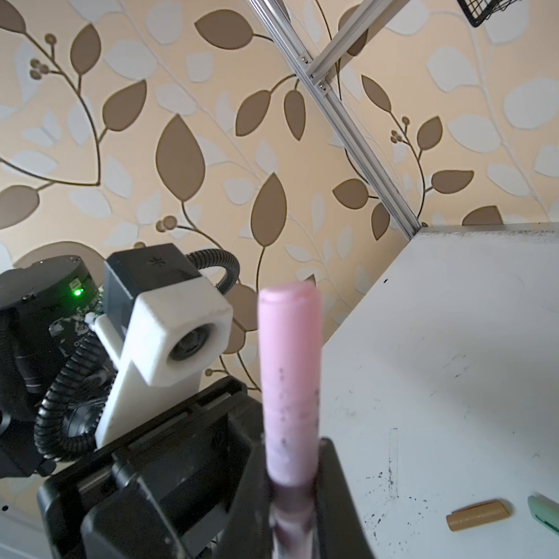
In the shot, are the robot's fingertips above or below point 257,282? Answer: The robot's fingertips appear below point 257,282 in the shot.
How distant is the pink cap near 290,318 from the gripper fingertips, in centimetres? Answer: 5.3 centimetres, roughly.
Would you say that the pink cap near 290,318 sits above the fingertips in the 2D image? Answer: Yes.
